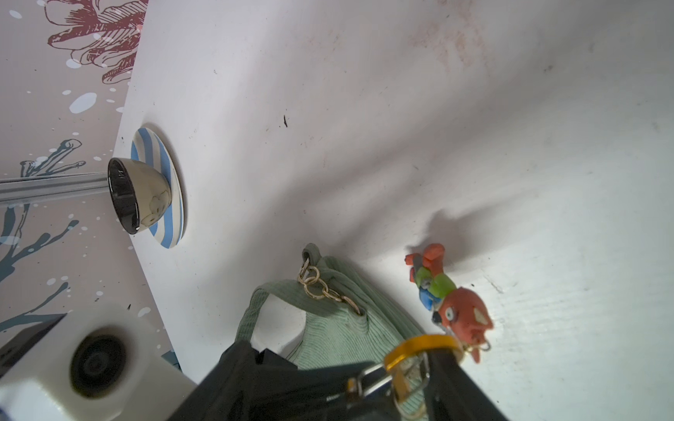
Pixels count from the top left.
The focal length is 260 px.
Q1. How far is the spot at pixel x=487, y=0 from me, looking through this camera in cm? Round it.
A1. The camera's distance to the spot at pixel x=487, y=0 comes out to 14 centimetres.

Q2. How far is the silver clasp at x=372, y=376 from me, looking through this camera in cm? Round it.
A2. The camera's distance to the silver clasp at x=372, y=376 comes out to 10 centimetres.

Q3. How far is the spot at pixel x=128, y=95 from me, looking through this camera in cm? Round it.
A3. The camera's distance to the spot at pixel x=128, y=95 comes out to 47 centimetres.

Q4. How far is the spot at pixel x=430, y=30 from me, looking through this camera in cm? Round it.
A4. The camera's distance to the spot at pixel x=430, y=30 comes out to 16 centimetres.

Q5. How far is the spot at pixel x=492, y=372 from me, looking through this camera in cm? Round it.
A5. The camera's distance to the spot at pixel x=492, y=372 comes out to 19 centimetres.

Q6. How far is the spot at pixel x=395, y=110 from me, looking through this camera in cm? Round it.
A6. The camera's distance to the spot at pixel x=395, y=110 comes out to 19 centimetres.

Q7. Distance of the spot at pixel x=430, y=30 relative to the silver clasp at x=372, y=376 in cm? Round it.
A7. Taking depth into account, the silver clasp at x=372, y=376 and the spot at pixel x=430, y=30 are 18 centimetres apart.

